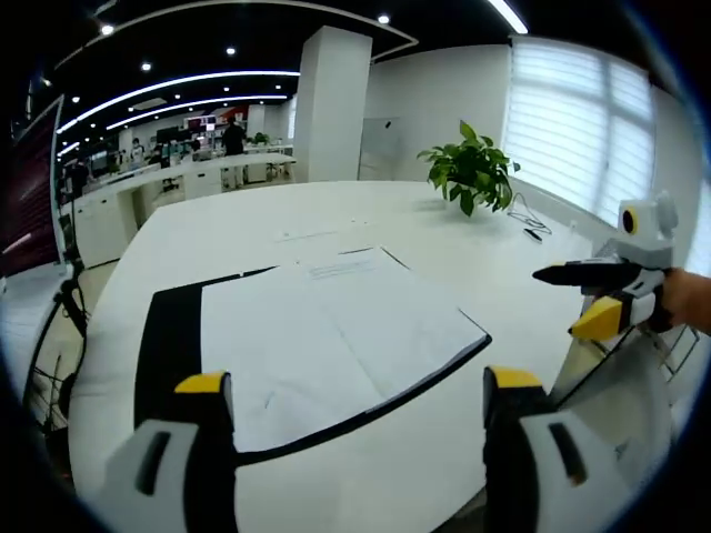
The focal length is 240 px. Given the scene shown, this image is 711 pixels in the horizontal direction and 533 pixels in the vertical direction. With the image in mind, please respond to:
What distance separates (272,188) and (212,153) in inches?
126.26

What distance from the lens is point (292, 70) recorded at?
136.18 inches

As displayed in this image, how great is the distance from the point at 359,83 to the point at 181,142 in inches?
156.87

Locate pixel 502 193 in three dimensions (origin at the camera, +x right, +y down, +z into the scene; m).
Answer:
(0.570, -0.285, 0.764)

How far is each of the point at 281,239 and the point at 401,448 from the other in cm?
47.7

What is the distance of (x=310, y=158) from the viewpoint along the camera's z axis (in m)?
2.548

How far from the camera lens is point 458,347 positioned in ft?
0.902

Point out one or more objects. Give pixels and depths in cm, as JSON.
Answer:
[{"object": "folder", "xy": [168, 332], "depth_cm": 24.5}]

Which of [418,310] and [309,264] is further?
[309,264]

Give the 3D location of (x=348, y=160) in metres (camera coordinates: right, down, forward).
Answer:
(-0.130, -1.386, 2.856)

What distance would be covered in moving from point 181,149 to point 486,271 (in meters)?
5.682

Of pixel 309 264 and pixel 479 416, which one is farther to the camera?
pixel 309 264

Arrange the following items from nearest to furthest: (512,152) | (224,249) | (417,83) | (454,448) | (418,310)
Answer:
(454,448) → (418,310) → (224,249) → (512,152) → (417,83)

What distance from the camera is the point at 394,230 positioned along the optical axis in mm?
633

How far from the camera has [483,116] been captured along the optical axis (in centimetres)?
191.5

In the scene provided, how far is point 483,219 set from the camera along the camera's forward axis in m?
0.868

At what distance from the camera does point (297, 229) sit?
57.8cm

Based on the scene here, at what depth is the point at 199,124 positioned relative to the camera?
3.205m
